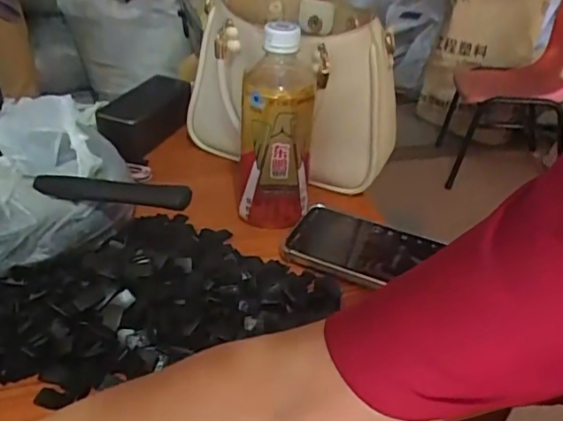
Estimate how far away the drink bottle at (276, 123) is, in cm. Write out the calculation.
Opposite edges: (281, 20), (275, 228)
True span ≈ 19.3 cm
Span in the image = √((281 - 275)² + (228 - 20)²) = 208 px
Focal length ≈ 540 px
Depth = focal length · true span / span in the image = 540 · 19.3 / 208 = 50.1 cm
